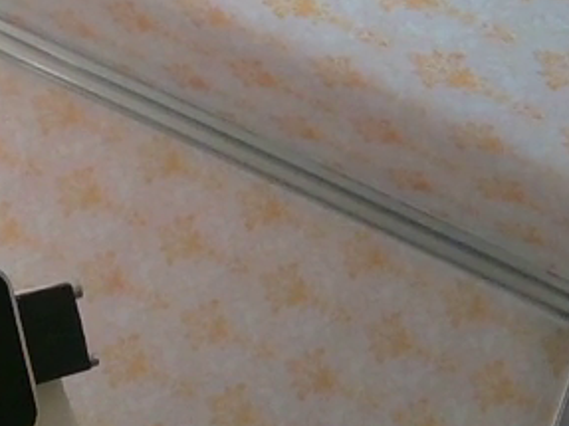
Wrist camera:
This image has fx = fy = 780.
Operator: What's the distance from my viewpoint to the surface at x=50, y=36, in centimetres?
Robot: 79.9 cm
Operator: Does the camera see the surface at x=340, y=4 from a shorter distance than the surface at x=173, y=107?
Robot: Yes
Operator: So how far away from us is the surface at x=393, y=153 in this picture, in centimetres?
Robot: 74.7 cm
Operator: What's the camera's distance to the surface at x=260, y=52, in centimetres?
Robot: 65.8 cm
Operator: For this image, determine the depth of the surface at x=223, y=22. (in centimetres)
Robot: 63.5 cm
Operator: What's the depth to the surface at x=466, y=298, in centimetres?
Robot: 87.4 cm
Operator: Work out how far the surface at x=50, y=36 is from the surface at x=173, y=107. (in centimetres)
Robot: 15.0 cm
